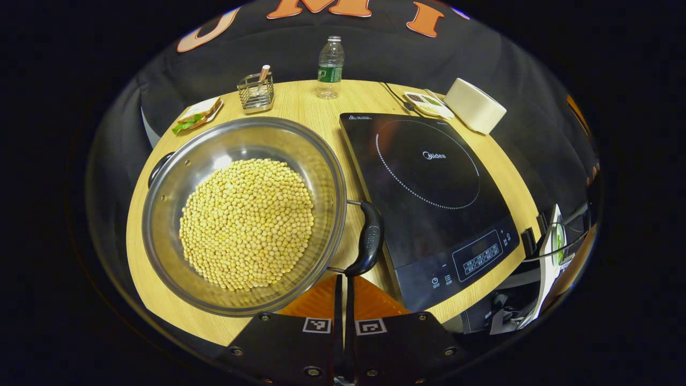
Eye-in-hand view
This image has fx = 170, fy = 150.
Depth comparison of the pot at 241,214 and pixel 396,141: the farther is pixel 396,141.
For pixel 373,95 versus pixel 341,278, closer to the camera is pixel 341,278.
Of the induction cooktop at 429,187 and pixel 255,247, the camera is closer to pixel 255,247.
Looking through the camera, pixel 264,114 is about 0.325 m away.
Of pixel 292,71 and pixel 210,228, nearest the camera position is pixel 210,228.
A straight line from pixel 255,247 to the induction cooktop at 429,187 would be 0.231 m long.
